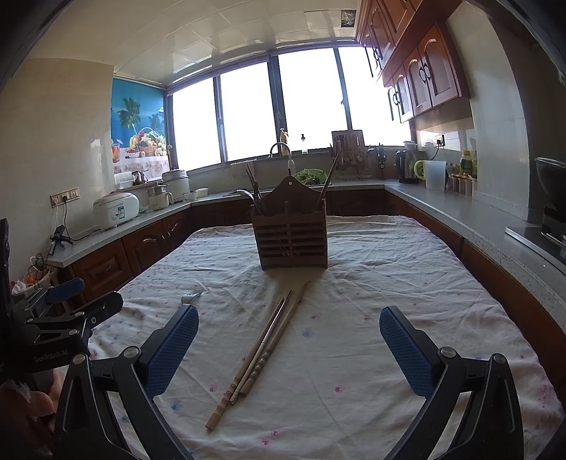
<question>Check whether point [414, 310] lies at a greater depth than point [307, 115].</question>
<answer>no</answer>
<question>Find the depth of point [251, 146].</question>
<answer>About 2.07 m from the camera.</answer>
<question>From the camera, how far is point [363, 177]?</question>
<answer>It's 1.62 m away.</answer>
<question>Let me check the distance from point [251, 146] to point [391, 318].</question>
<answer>Around 2.26 m, point to point.</answer>
